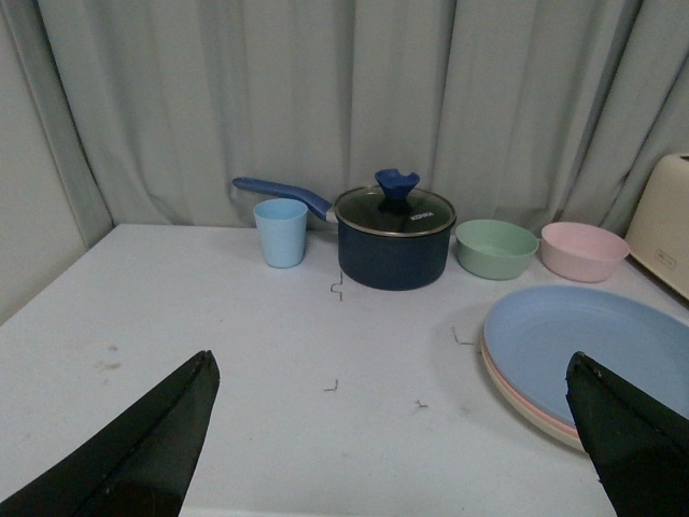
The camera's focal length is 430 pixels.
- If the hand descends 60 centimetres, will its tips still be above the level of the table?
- no
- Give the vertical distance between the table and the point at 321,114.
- about 20.2 centimetres
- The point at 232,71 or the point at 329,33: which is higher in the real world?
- the point at 329,33
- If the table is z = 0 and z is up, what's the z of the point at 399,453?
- about 0.0 centimetres
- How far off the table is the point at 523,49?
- about 29.0 centimetres
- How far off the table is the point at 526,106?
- about 21.8 centimetres
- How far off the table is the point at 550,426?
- about 2.3 centimetres
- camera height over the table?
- about 32.6 centimetres
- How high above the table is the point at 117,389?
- about 0.0 centimetres
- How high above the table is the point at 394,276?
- about 2.6 centimetres
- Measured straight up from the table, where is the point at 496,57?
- about 28.0 centimetres
